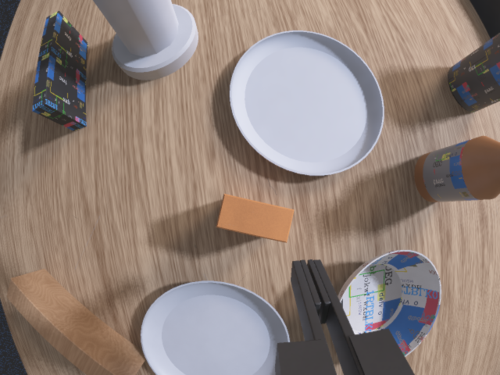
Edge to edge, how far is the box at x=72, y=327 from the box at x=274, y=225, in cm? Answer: 15.7
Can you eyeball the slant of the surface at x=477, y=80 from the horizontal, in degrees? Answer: 90
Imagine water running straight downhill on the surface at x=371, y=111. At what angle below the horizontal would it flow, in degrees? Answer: 29
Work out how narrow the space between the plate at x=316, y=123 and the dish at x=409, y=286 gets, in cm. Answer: 7.6
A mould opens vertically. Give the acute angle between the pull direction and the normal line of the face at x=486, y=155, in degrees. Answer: 60
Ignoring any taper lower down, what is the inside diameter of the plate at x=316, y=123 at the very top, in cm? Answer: 14.2
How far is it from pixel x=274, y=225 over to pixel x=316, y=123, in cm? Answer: 11.3
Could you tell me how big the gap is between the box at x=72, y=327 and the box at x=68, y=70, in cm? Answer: 15.2
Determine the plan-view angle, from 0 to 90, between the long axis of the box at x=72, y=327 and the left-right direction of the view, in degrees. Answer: 33
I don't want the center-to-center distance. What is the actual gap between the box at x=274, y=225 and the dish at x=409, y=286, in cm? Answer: 6.4
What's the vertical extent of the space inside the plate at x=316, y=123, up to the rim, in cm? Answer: 1.2
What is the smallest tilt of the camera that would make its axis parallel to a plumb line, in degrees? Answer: 5
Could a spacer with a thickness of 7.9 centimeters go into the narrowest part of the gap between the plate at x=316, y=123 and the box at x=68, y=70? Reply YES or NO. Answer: YES.
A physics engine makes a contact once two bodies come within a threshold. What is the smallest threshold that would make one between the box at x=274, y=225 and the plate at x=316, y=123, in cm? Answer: 3.1
